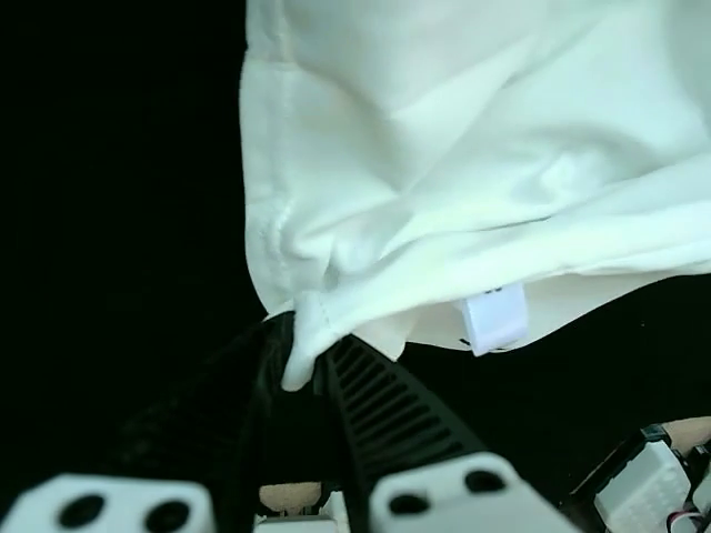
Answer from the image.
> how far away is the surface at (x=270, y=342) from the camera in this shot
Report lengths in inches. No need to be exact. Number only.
5
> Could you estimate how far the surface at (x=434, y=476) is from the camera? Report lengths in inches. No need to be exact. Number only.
3
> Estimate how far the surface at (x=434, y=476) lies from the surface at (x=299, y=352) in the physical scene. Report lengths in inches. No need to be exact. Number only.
2
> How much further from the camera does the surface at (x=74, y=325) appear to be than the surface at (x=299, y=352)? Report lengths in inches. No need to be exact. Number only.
3
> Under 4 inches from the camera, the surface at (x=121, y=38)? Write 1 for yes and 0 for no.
0
